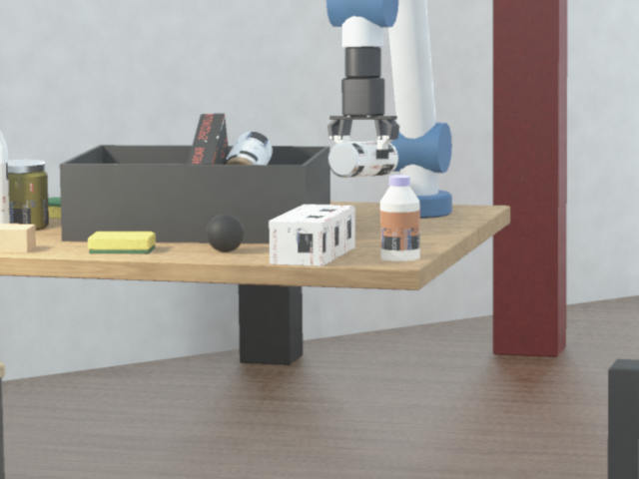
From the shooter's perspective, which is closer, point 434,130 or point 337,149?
point 337,149

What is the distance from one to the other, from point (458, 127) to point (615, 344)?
0.871 meters

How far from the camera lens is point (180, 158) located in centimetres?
397.5

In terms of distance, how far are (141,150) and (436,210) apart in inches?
19.27

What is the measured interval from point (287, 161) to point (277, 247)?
45.6cm

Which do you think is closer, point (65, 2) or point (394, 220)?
point (394, 220)

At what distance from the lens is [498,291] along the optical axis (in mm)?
7133

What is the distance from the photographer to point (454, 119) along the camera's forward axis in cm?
762.8

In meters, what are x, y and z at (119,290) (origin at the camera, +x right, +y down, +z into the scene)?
(-0.576, 0.148, 7.047)

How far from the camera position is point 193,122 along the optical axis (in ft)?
23.341

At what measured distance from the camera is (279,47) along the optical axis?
23.767 ft

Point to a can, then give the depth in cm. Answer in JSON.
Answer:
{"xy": [360, 160], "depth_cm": 366.6}

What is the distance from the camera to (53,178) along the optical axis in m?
6.888

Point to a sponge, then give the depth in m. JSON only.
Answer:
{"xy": [122, 242], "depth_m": 3.630}

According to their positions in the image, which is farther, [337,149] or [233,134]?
[233,134]

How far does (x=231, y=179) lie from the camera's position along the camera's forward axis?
3.709 m

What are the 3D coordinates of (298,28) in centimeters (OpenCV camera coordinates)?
(-6.4, -62.6, 727.2)

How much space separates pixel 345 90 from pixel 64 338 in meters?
3.379

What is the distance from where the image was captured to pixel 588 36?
788.0 centimetres
